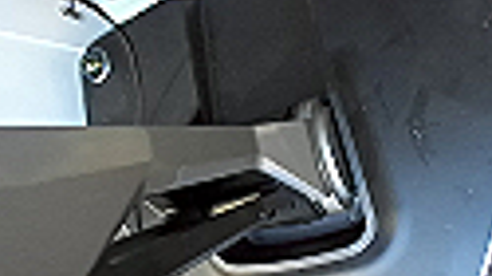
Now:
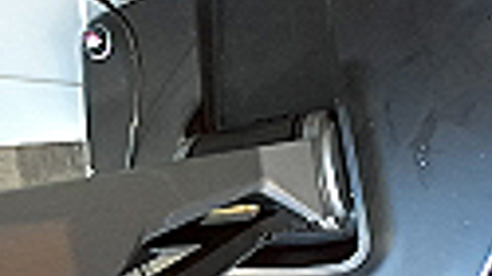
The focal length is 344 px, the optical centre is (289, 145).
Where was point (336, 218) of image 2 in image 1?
[340, 200]
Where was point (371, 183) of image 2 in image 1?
[371, 163]
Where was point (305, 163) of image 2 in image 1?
[301, 143]
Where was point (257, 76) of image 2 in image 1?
[251, 78]
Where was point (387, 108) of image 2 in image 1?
[378, 90]
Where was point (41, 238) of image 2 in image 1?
[42, 169]
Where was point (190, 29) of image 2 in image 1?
[183, 41]
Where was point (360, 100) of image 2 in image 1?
[350, 86]
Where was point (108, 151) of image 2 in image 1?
hidden
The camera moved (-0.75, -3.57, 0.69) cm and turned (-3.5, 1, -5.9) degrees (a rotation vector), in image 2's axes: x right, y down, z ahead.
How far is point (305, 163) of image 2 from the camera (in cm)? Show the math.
In image 1: (301, 143)
Lens distortion: small
With the camera's turn undone = (301, 143) rotated by (3.5, -1, 5.9) degrees = (296, 123)
Shift in y = 123 - 163 = -40 px
Pixels from centre = 123 - 145 = -22 px
Depth = (focal length · move down - pixels from centre · move ahead) / shift = (344 · (-3.57) - (-22) · 0.69) / (-40) = (-1228.08 - (-15.18)) / (-40) = -1212.9 / (-40) = 30.3 cm
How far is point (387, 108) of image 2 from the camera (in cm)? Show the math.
In image 1: (378, 90)
Lens distortion: small
With the camera's turn undone = (378, 90) rotated by (3.5, -1, 5.9) degrees = (379, 78)
Shift in y = 78 - 108 = -30 px
Pixels from centre = 78 - 145 = -67 px
Depth = (focal length · move down - pixels from centre · move ahead) / shift = (344 · (-3.57) - (-67) · 0.69) / (-30) = (-1228.08 - (-46.23)) / (-30) = -1181.85 / (-30) = 39.4 cm
